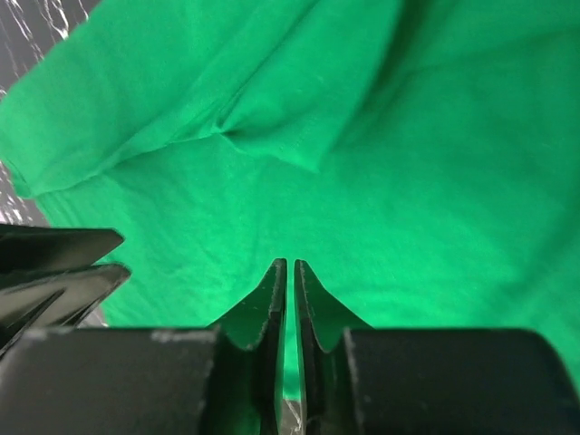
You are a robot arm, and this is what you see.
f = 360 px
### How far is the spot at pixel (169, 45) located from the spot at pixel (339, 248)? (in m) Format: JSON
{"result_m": 0.159}

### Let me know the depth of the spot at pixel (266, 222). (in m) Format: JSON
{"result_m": 0.239}

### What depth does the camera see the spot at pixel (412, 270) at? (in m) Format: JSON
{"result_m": 0.192}

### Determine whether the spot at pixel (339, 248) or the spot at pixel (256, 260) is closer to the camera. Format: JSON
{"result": "spot at pixel (339, 248)"}

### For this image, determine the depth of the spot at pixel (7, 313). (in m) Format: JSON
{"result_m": 0.195}

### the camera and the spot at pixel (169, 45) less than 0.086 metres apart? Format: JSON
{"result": false}

